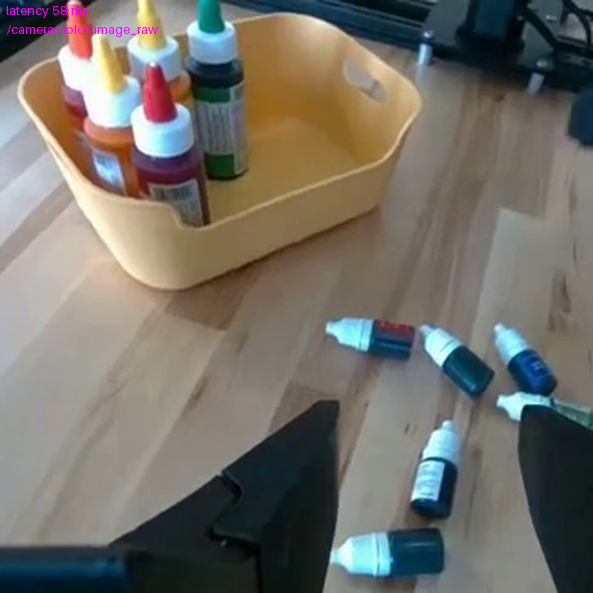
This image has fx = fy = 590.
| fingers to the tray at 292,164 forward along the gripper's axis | 34.8 cm. |
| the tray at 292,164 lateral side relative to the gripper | Left. |
